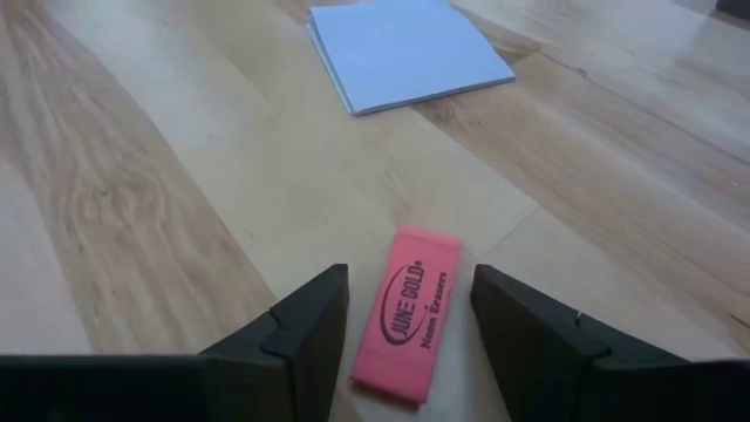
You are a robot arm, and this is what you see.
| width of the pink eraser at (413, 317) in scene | 2cm. |
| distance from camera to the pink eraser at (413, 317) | 9cm. |
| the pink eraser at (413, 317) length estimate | 4cm. |
